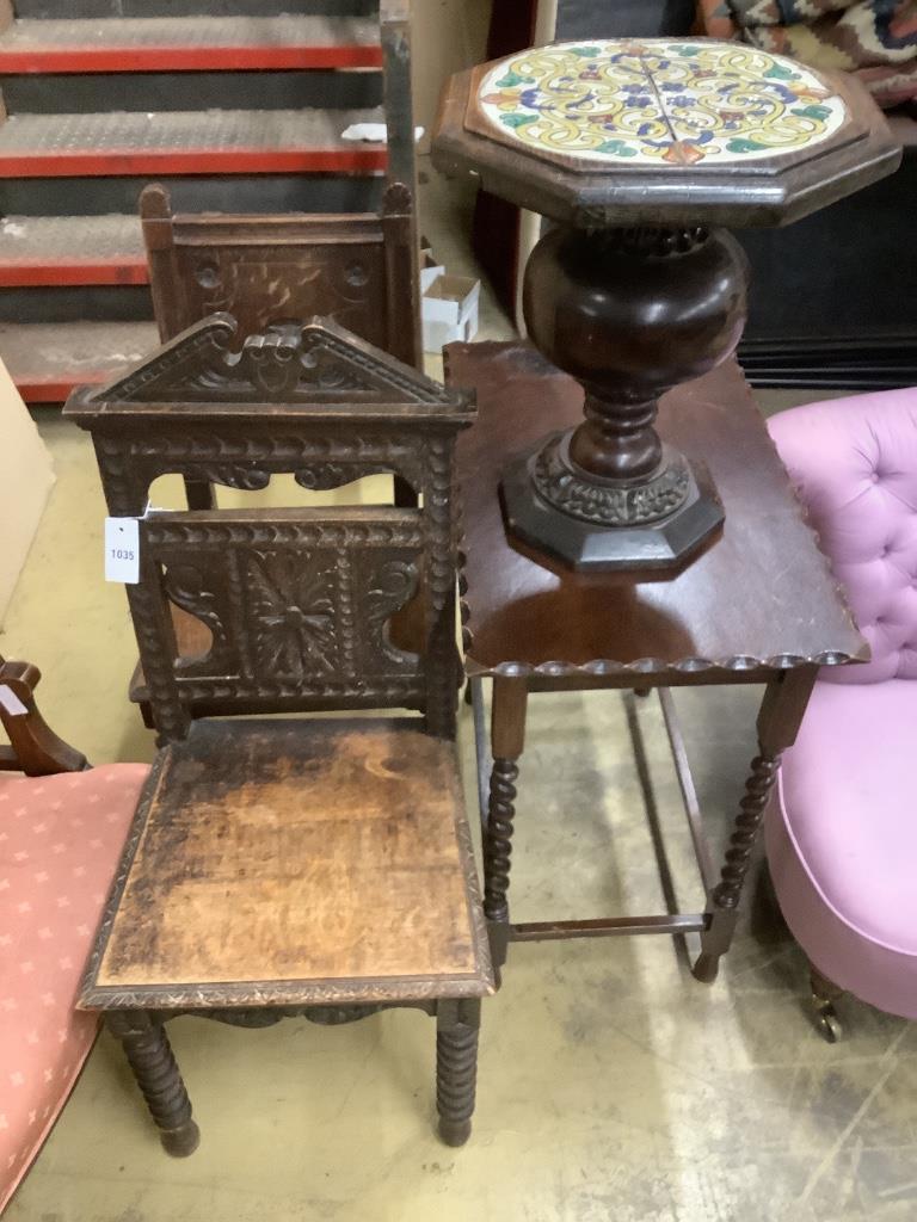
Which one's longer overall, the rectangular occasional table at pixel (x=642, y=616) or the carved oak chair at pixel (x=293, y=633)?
The carved oak chair.
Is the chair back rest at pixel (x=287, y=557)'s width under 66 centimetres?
Yes.
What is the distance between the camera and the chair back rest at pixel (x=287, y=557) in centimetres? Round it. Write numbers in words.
One hundred sixty-five centimetres.
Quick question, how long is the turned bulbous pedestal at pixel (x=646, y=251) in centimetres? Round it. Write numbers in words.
Fifty-five centimetres.
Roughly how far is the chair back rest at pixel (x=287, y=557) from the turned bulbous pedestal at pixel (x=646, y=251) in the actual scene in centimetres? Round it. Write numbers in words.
Fifty-one centimetres.
